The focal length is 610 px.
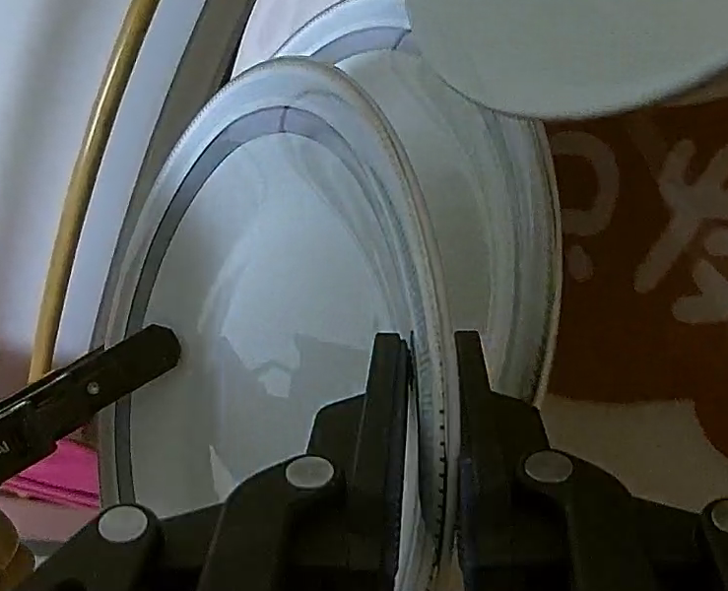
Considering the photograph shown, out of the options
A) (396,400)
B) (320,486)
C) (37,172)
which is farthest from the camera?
(37,172)

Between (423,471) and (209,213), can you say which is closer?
(423,471)

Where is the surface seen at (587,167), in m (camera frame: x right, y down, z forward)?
(0.056, -0.031, 0.143)

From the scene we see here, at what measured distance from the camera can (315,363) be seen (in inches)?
6.48

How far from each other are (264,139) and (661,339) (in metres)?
0.127

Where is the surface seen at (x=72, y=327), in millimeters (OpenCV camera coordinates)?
(-813, 111, 1559)

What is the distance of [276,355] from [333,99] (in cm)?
7.7

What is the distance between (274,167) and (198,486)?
4.42 inches

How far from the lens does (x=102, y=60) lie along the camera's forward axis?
1.218 m

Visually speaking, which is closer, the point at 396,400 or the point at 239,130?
the point at 396,400

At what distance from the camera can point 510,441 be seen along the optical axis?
3.50 inches

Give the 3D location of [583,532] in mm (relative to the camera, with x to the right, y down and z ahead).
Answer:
(27, 30, 68)

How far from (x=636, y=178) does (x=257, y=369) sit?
123 mm

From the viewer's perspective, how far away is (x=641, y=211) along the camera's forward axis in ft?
0.425

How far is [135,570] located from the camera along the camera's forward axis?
0.214ft

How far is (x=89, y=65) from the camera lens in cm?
121.1

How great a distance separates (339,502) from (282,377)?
95 mm

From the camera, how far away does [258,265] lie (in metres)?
0.192

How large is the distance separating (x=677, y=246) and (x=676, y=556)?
0.251 ft

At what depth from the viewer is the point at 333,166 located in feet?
0.515

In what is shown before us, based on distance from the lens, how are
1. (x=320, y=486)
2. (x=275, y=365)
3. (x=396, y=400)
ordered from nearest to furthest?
1. (x=320, y=486)
2. (x=396, y=400)
3. (x=275, y=365)

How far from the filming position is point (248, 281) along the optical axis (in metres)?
0.196
